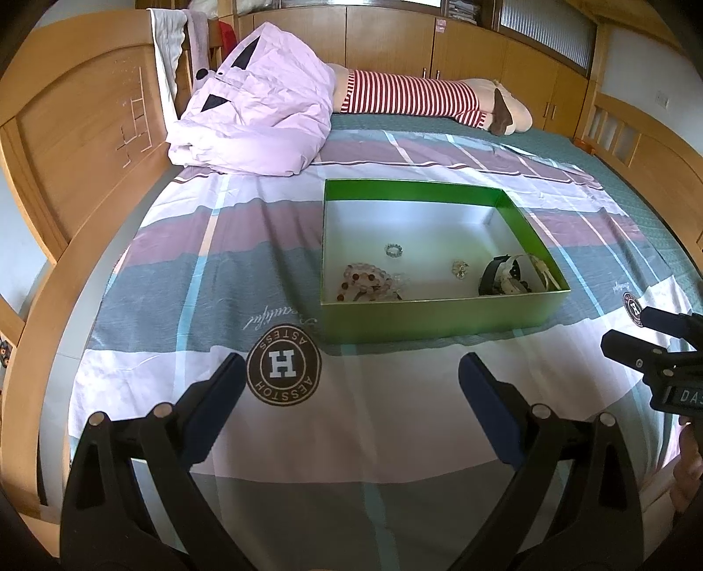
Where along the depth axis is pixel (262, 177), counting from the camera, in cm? approx. 50.2 cm
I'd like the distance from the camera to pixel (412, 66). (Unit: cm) approx. 89.4 cm
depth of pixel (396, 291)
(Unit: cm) approx. 31.7 cm
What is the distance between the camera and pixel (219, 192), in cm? approx. 46.9 cm
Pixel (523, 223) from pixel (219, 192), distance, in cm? approx. 53.0 cm
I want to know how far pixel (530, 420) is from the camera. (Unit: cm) approx. 6.1 cm
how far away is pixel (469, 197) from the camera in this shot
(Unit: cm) approx. 37.3 cm
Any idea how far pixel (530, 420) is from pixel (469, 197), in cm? approx. 37.7 cm
